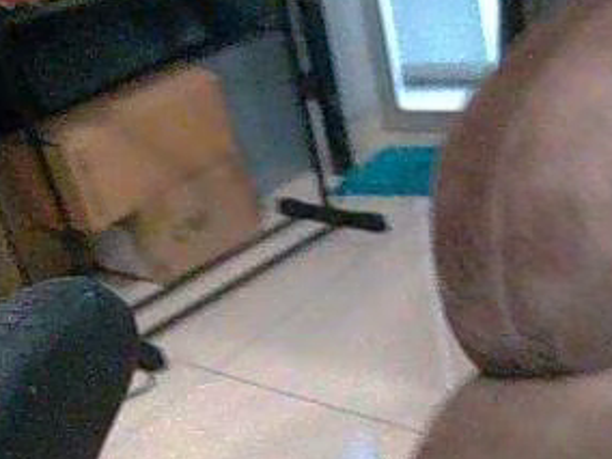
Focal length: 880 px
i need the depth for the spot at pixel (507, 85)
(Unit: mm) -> 775 mm
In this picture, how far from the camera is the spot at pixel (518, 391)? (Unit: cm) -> 76.0 cm
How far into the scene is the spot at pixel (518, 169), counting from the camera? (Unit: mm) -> 737 mm
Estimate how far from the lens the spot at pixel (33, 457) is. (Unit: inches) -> 2.9 in
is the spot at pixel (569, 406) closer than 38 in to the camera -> Yes
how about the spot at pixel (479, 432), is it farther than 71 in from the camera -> No
